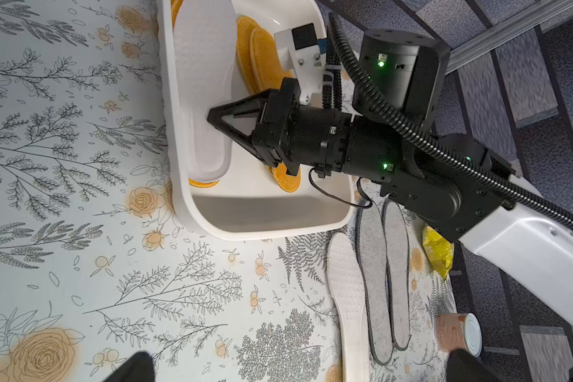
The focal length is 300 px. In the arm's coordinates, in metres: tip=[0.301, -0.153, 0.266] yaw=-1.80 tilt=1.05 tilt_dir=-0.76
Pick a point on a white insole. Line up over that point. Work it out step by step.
White insole: pixel (203, 65)
Going straight down, the gripper lands at: (115, 336)
Error right in the image: about 0.029 m
Error up in the image: about 0.270 m
Image right, in the arm's axes = (cos(yaw), sin(yaw)) = (cos(-1.80), sin(-1.80)) = (-0.227, -0.974)
Image up, in the arm's axes = (-sin(yaw), cos(yaw)) = (0.974, -0.227)
Move = error right * image right + error up * image up = 0.029 * (-0.227, -0.974) + 0.270 * (0.974, -0.227) = (0.256, -0.090) m
New position = tip + move = (0.301, -0.153) + (0.256, -0.090) = (0.557, -0.243) m
Length of the move = sqrt(0.256^2 + (-0.090)^2) = 0.271 m
Already lined up (within 0.02 m)? 0.271 >= 0.02, so no
